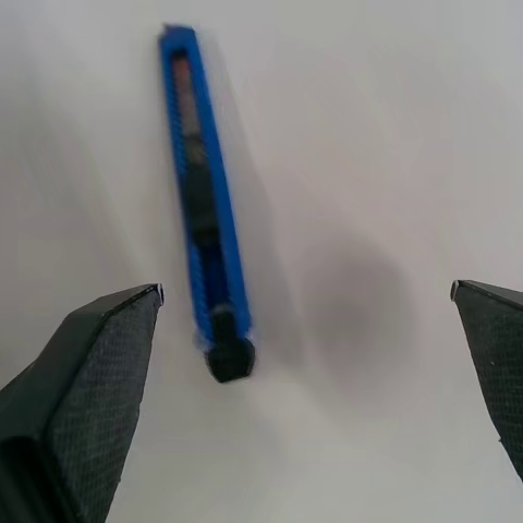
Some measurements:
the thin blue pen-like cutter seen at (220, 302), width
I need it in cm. Looks like 1.4 centimetres.
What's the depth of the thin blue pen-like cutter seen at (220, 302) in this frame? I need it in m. 0.121 metres or so.
